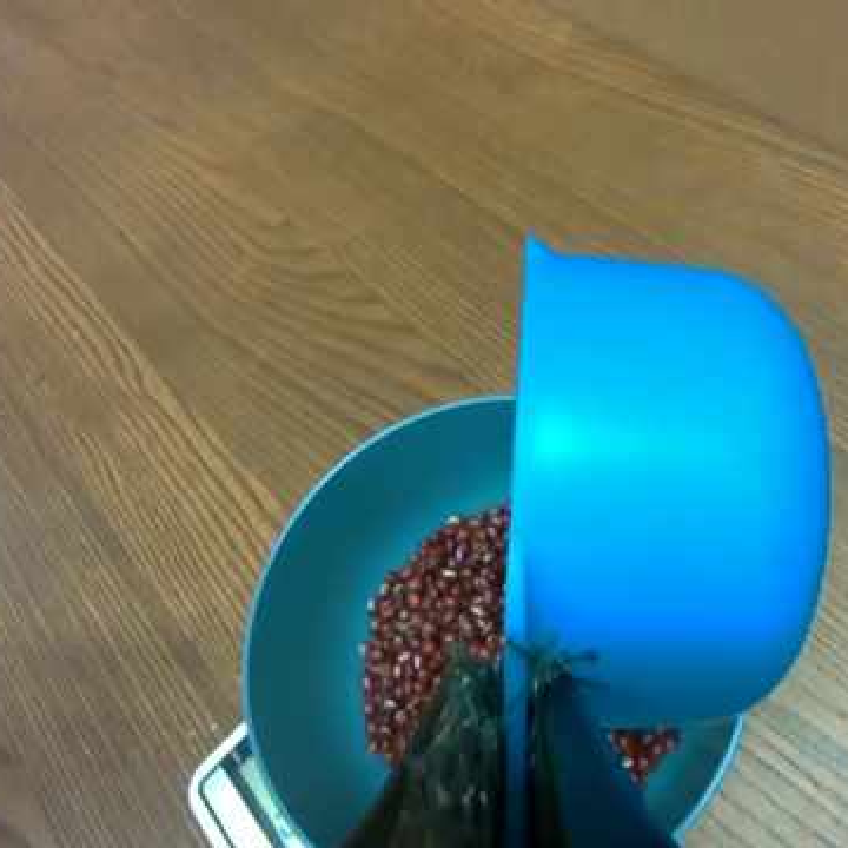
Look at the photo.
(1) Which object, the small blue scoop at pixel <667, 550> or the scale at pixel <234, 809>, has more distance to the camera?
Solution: The scale.
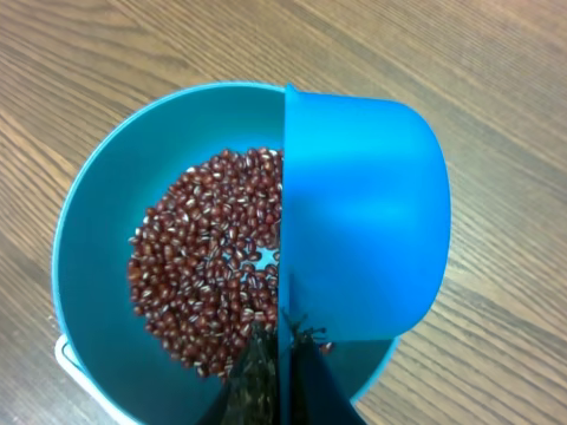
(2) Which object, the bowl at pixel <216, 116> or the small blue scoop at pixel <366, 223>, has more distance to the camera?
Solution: The bowl.
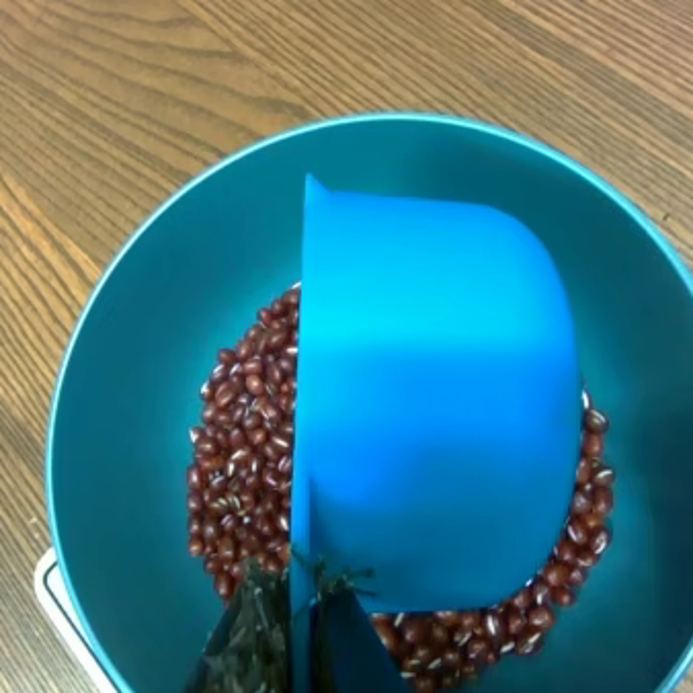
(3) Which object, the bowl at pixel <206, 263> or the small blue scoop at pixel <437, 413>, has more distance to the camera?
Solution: The bowl.
